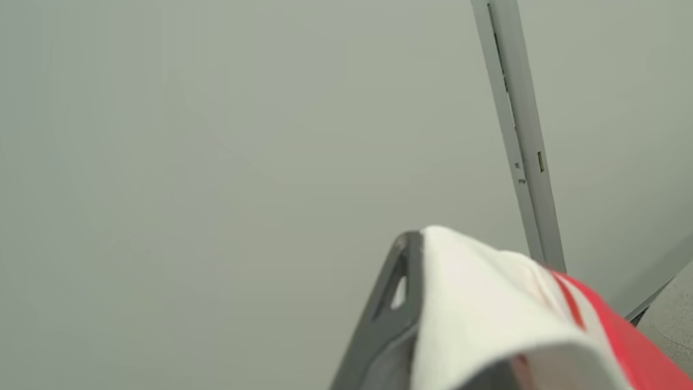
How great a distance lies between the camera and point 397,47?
631mm

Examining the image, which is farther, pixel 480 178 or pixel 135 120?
pixel 480 178

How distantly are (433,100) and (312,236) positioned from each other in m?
0.249

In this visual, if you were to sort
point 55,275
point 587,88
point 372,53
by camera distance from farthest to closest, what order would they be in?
point 587,88
point 372,53
point 55,275

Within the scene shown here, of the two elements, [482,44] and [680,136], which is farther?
[680,136]

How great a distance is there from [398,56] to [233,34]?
209mm

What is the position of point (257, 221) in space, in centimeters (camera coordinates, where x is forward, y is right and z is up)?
(58.2, -10.2, -3.2)

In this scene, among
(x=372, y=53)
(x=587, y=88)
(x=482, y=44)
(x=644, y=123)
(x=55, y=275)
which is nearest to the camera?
(x=55, y=275)

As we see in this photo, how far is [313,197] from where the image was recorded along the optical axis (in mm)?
608

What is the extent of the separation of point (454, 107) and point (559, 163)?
24.1 centimetres

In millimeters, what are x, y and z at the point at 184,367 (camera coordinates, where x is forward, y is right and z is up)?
(565, -183, -197)

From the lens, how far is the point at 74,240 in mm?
506

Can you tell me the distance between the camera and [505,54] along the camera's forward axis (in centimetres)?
71.5

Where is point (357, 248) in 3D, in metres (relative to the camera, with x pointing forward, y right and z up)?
(0.643, 0.017, -0.071)

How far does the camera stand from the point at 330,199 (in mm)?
618

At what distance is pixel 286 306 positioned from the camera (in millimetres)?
610

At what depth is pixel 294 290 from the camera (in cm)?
61.2

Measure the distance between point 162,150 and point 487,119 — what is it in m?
0.446

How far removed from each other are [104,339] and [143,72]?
278 mm

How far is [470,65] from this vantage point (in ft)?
2.247

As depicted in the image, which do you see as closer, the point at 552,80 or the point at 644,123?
the point at 552,80

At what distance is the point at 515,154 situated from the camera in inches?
29.35

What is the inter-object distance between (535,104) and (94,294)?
2.128ft
